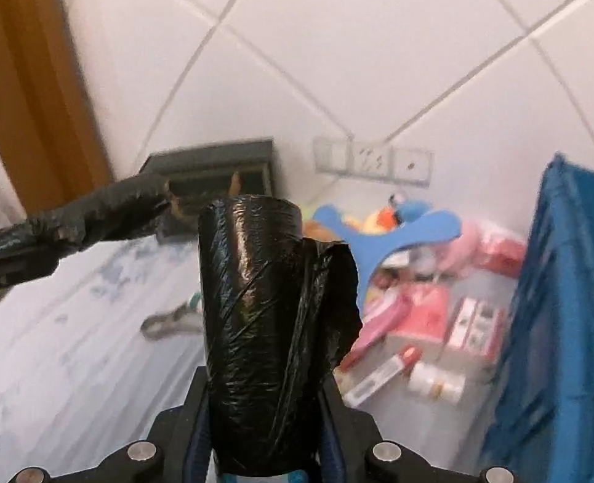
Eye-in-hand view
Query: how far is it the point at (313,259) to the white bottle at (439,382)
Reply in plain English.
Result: Straight-line distance, the point at (313,259) to the white bottle at (439,382): 18in.
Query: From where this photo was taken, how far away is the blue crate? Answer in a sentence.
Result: From where the picture was taken, the blue crate is about 10in away.
